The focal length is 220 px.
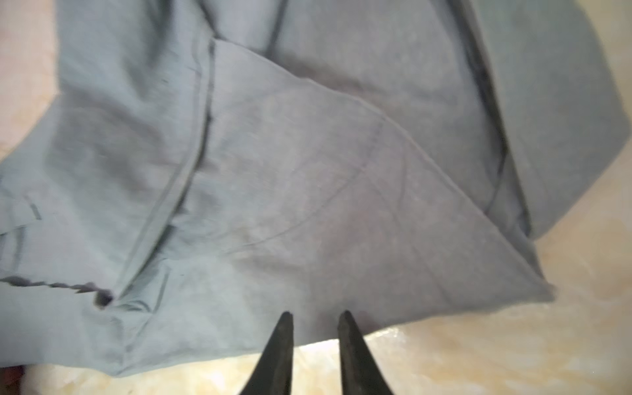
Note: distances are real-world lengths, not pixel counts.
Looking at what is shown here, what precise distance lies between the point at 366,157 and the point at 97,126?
0.152 meters

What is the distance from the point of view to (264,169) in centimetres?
11.8

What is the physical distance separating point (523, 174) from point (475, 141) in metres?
0.020

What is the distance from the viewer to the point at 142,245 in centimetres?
12.8

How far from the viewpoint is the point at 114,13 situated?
0.128 m

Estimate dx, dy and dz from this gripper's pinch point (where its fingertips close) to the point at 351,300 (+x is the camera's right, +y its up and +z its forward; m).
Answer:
(0.019, 0.004, 0.013)

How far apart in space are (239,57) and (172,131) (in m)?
0.065

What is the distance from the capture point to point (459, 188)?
0.289 feet

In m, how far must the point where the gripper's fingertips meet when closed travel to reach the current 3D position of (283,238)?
0.042

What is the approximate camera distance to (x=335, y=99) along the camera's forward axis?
0.099 m

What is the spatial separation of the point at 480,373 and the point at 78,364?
35.7 centimetres

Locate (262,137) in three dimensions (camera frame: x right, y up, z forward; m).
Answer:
(-0.027, 0.030, 0.116)

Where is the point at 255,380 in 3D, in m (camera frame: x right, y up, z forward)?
(-0.016, -0.047, 0.061)

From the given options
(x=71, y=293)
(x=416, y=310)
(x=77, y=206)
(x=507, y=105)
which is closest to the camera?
(x=507, y=105)

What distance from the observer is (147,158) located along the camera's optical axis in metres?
0.129

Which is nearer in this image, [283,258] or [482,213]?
[482,213]

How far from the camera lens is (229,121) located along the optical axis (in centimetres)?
12.0

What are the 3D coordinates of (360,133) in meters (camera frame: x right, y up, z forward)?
(0.021, 0.027, 0.099)

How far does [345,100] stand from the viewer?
0.097m

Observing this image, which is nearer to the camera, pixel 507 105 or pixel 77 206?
pixel 507 105

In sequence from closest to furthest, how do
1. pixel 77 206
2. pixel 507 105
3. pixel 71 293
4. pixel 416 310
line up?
1. pixel 507 105
2. pixel 416 310
3. pixel 77 206
4. pixel 71 293

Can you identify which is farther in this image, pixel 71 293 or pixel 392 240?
pixel 71 293

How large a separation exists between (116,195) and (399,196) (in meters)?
0.150

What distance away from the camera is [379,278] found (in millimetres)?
103

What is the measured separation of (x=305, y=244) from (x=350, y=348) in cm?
5.3

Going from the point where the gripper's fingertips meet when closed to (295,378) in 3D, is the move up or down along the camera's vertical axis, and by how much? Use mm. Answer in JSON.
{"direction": "down", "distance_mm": 56}

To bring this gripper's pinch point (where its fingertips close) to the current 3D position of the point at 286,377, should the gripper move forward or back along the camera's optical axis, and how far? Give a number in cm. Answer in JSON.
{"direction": "back", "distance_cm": 1.9}
